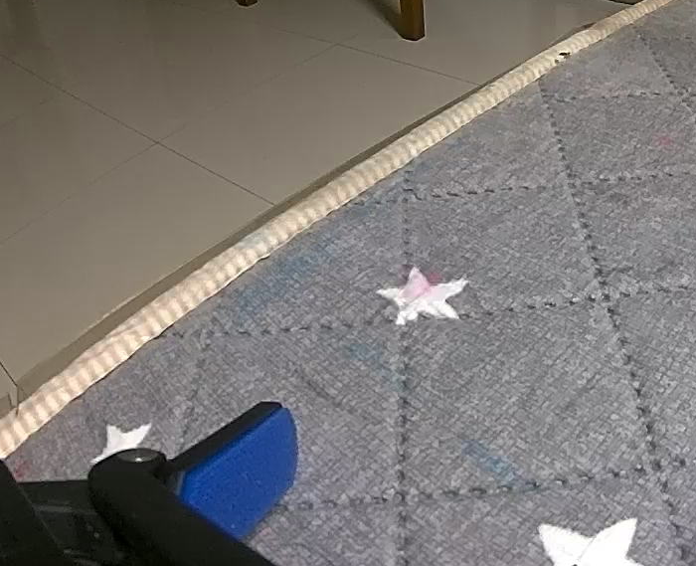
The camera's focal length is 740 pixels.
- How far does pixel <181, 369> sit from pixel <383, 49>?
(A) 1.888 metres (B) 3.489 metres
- (A) 1.888 metres
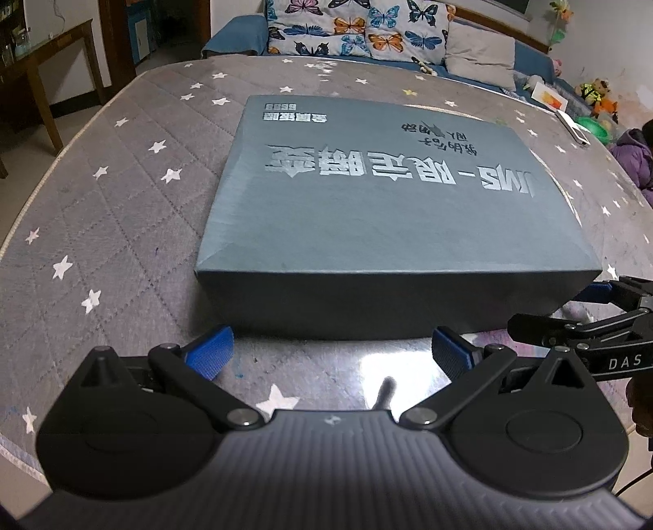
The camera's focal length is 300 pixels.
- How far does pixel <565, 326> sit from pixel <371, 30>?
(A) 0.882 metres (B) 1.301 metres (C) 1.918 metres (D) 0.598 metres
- (C) 1.918 metres
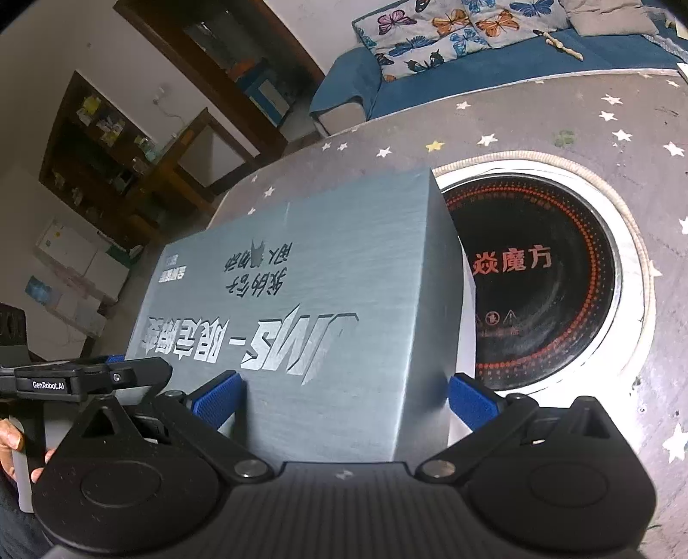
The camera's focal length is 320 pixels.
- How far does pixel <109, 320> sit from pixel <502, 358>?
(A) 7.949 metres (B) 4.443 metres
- (B) 4.443 metres
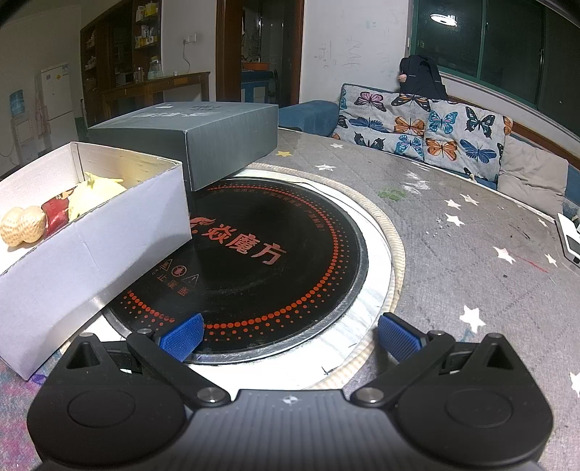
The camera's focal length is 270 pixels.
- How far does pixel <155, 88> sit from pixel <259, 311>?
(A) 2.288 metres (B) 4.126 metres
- (A) 2.288 metres
